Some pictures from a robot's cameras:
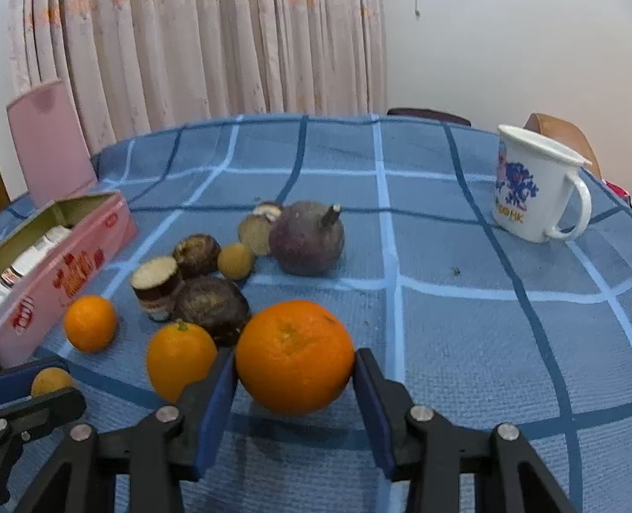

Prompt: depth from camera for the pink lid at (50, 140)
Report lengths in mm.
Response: 322

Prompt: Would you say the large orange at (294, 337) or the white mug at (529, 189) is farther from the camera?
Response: white mug

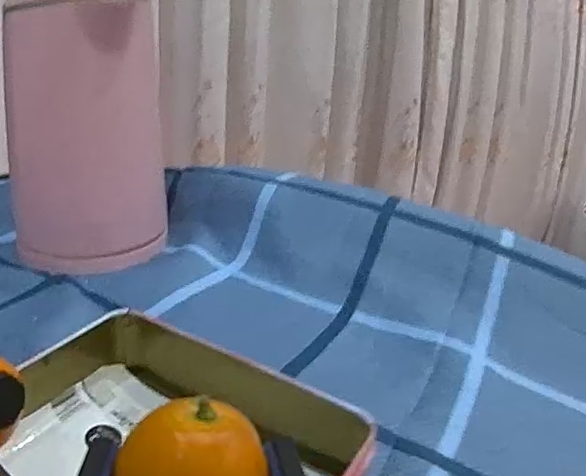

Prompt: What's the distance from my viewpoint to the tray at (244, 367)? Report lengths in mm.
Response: 228

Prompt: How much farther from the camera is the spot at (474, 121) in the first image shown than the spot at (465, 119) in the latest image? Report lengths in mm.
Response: 394

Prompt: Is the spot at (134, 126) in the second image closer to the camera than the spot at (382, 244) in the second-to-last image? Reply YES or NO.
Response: NO

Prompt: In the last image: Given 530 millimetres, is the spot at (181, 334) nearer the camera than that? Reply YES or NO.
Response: YES

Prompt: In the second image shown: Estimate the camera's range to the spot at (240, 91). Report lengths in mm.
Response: 1150

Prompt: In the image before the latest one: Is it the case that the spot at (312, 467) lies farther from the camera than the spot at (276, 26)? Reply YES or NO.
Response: NO

